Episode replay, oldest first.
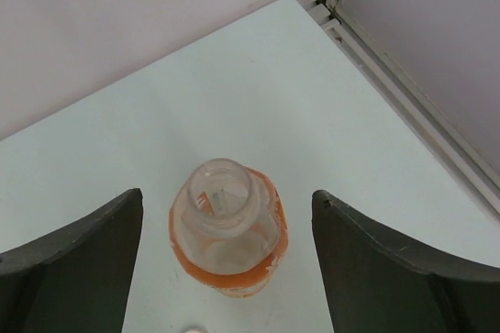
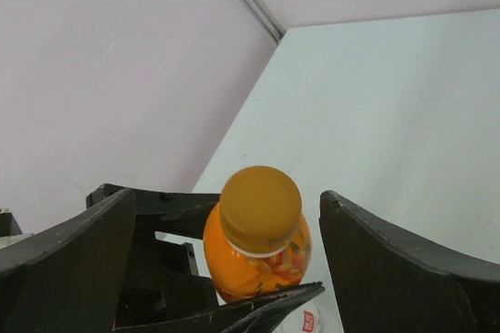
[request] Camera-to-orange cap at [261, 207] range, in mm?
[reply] 167
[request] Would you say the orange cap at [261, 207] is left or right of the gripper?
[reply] right
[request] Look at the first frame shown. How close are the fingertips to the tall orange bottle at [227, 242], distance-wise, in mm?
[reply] 26
